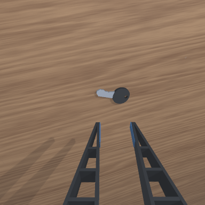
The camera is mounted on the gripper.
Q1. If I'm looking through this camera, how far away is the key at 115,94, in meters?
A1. It's roughly 0.182 m from the lens.

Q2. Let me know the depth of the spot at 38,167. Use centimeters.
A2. That's 22.0 cm.

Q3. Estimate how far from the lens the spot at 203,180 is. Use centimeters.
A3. Depth: 37.1 cm.

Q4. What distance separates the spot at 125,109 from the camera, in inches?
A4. Its depth is about 7.9 in.

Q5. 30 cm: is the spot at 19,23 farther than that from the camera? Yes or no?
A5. No

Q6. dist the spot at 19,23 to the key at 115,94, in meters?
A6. Straight line: 0.109 m.

